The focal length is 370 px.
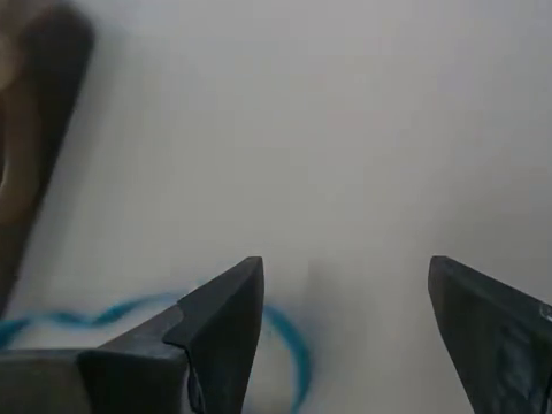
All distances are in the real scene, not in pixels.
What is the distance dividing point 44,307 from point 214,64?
0.134m

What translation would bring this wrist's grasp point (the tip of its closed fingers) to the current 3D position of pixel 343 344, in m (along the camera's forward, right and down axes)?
(0.027, 0.004, 0.031)

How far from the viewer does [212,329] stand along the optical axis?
69 mm

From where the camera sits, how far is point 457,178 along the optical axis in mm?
132

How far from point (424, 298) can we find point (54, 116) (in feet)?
0.595

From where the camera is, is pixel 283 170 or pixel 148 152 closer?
pixel 283 170

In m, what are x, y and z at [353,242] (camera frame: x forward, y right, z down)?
(0.140, 0.030, 0.013)

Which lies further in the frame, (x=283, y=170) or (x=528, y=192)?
(x=283, y=170)

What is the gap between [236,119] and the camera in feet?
0.536

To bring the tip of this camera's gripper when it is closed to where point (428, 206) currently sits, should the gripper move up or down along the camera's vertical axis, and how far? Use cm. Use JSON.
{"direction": "up", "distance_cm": 2.0}

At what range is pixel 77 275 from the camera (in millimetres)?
174

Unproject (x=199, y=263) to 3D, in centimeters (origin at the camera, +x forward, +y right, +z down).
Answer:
(15.8, -3.1, 2.4)

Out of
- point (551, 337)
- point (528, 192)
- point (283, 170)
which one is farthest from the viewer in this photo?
point (283, 170)

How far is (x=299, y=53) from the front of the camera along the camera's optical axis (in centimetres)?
16.0

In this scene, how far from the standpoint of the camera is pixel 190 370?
60mm

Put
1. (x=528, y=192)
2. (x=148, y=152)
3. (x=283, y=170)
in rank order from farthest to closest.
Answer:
(x=148, y=152) → (x=283, y=170) → (x=528, y=192)

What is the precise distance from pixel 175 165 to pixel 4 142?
0.231 feet

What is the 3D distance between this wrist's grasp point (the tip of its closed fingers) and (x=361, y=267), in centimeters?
3.2

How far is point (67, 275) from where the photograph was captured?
176 millimetres

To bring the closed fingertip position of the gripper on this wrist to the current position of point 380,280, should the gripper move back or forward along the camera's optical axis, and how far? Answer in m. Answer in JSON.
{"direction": "forward", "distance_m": 0.027}

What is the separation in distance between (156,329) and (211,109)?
0.393 feet

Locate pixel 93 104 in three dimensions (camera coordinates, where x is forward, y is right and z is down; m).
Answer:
(0.187, -0.087, -0.049)

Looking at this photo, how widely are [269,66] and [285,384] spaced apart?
0.427 feet

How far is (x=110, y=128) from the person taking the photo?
7.17 inches

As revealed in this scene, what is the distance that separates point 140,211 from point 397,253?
11.1cm

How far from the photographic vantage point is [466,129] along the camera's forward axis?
0.438ft

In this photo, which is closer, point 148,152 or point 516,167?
point 516,167
